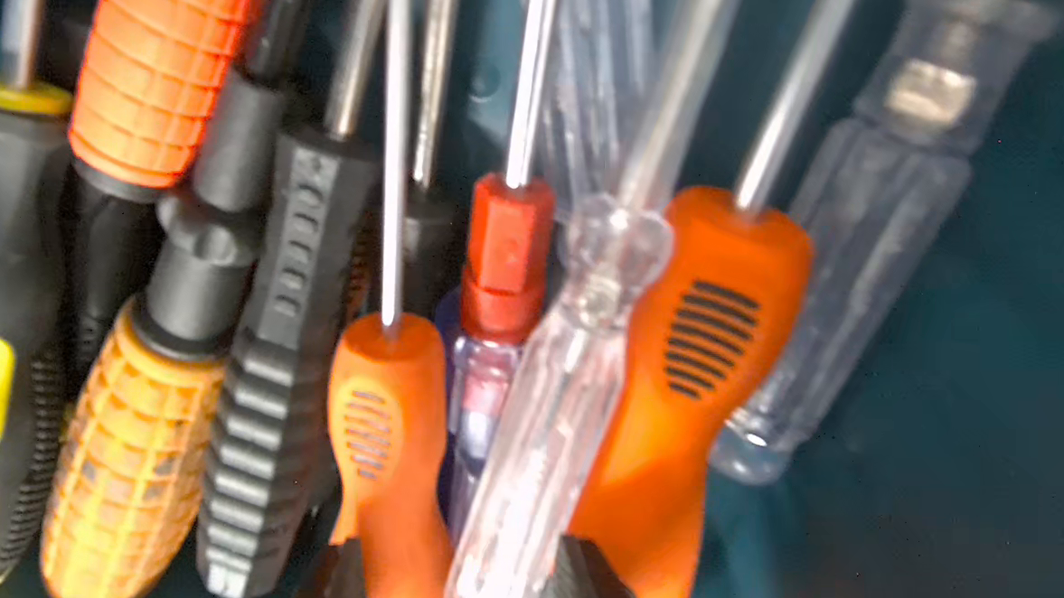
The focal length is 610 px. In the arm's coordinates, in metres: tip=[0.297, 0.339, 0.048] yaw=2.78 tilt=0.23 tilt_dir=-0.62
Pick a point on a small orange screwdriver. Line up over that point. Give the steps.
Small orange screwdriver: pixel (385, 427)
Where the gripper would land: (468, 572)
Error right in the image ≈ -0.012 m
Error up in the image ≈ 0.024 m
Image right, in the arm's axes = (cos(yaw), sin(yaw)) = (cos(2.78), sin(2.78)) = (-0.935, 0.354)
Image up, in the arm's axes = (-sin(yaw), cos(yaw)) = (-0.354, -0.935)
Move = error right × image right + error up × image up = -0.012 × (-0.935, 0.354) + 0.024 × (-0.354, -0.935) = (0.003, -0.027) m
New position = tip + move = (0.297, 0.339) + (0.003, -0.027) = (0.300, 0.312) m
Distance to move = √(0.003² + (-0.027)²) = 0.027 m
Lined up already (within 0.02 m)? 0.027 ≥ 0.02, so no
